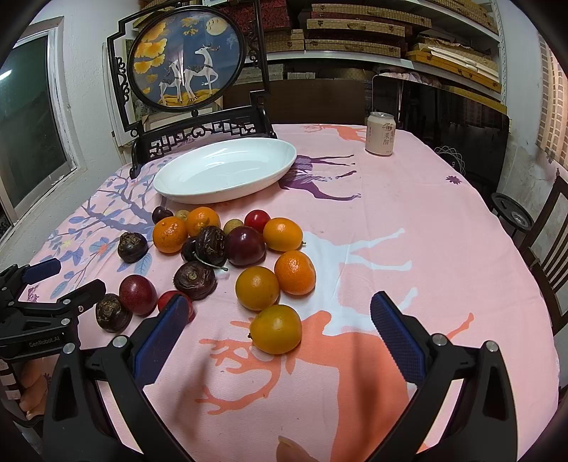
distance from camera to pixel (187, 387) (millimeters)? 120 mm
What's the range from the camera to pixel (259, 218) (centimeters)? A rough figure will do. 23 cm
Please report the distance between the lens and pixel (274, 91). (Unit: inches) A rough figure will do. 41 in
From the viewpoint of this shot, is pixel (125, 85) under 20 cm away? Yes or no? No
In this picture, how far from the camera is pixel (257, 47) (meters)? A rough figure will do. 0.40 m
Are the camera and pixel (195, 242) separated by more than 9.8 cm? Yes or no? Yes
